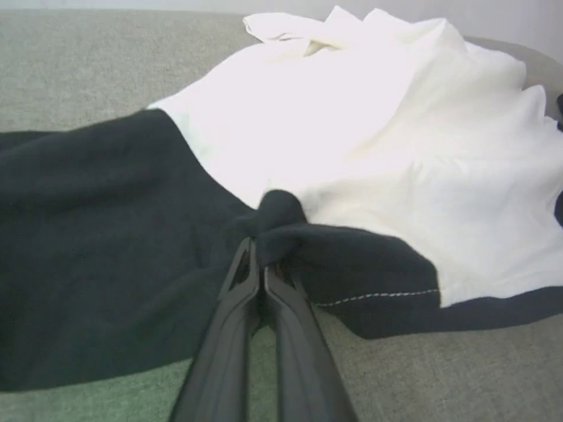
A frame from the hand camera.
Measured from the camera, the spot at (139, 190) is 13.7 centimeters away.
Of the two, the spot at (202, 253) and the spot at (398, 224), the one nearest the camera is the spot at (202, 253).
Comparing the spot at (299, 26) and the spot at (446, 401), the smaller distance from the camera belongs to the spot at (446, 401).
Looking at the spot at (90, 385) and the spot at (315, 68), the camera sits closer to the spot at (90, 385).
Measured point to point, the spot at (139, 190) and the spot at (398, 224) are 13.0 centimeters apart.
